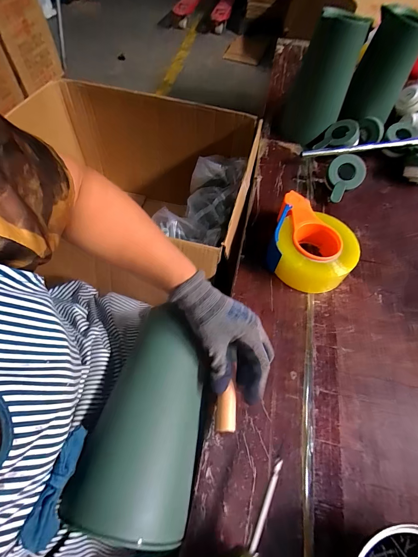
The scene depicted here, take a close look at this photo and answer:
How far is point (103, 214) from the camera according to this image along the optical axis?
12.57 inches

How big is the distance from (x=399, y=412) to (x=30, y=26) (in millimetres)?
2704

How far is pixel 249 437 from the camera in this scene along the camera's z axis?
351 mm

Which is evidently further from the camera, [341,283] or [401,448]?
[341,283]

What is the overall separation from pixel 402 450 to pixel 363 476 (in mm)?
65

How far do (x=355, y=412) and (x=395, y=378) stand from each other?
0.282ft

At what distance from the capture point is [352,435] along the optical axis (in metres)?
0.36

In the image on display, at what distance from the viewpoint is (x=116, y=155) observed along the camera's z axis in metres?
1.09

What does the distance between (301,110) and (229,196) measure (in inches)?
10.41

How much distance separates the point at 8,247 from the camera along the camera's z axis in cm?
17.7

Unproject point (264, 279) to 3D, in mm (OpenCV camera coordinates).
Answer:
(94, 1, 480)

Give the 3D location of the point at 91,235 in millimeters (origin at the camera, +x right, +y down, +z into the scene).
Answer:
(-136, -50, 326)

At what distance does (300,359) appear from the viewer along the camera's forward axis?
1.348ft

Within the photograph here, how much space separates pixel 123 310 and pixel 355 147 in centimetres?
61.7

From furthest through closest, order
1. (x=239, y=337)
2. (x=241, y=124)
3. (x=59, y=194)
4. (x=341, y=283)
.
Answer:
(x=241, y=124), (x=341, y=283), (x=239, y=337), (x=59, y=194)

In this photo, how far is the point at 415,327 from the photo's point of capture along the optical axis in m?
0.45

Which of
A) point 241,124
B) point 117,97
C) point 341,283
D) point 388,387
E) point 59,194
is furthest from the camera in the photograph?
point 117,97

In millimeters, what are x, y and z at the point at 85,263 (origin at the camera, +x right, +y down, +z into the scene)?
(-237, -29, 545)

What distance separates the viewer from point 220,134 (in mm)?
794

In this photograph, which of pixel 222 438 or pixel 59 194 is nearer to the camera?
pixel 59 194

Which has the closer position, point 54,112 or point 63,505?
point 63,505

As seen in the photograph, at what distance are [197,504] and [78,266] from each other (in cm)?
42.9

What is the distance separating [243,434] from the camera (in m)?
0.35
